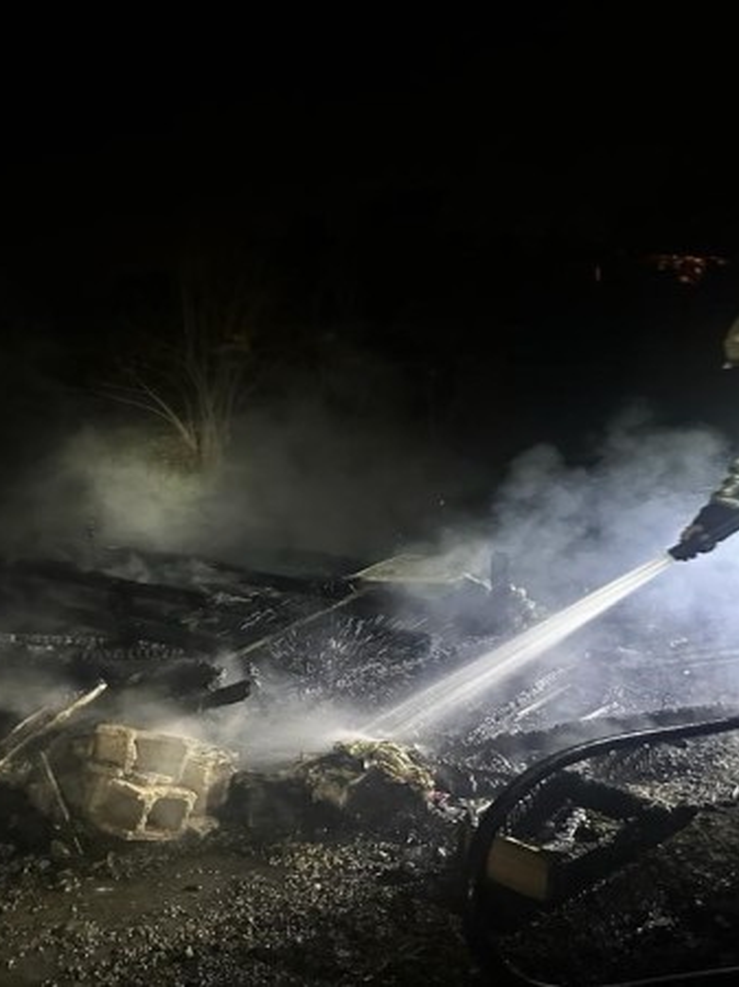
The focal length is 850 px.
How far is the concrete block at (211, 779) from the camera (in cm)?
443.4
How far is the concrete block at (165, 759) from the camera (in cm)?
442.6
